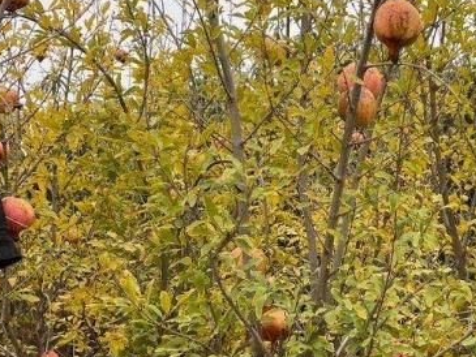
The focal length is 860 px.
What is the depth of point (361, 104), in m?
2.803
